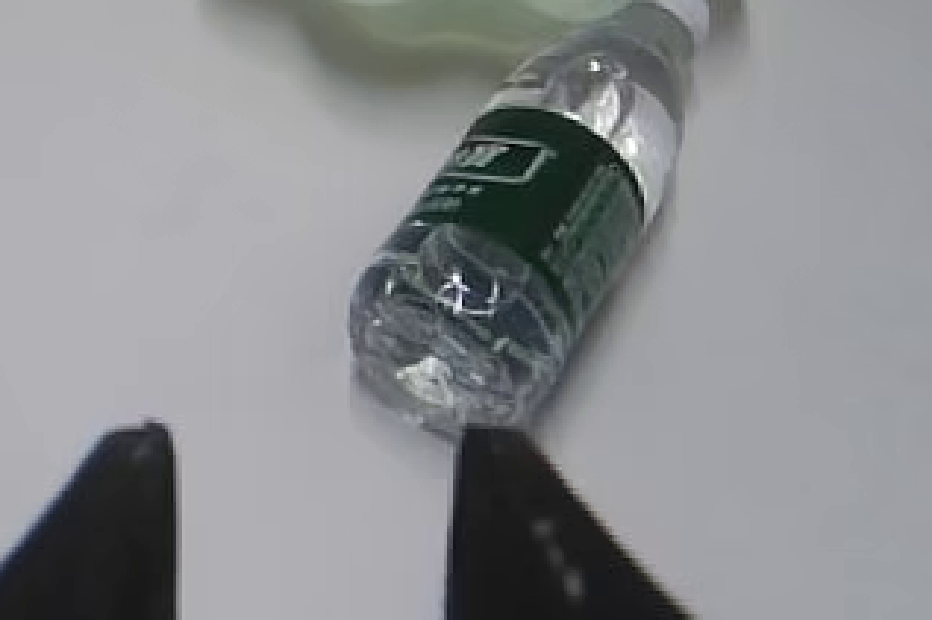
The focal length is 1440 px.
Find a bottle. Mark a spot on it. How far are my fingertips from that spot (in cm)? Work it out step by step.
Where the fingertips would meet: pixel (312, 571), depth ≈ 12.0 cm
Bottle: pixel (471, 307), depth ≈ 37.9 cm
Ahead = object depth − fingertip depth = 37.9 − 12.0 = 25.9 cm
Right of the fingertips ≈ 4.8 cm
Down from the fingertips ≈ 0.7 cm
Distance = √(ahead² + right² + down²) = √(25.9² + 4.8² + 0.7²) = 26.4 cm
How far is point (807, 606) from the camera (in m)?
0.380
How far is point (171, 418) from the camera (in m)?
0.411
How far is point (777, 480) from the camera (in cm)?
40.5
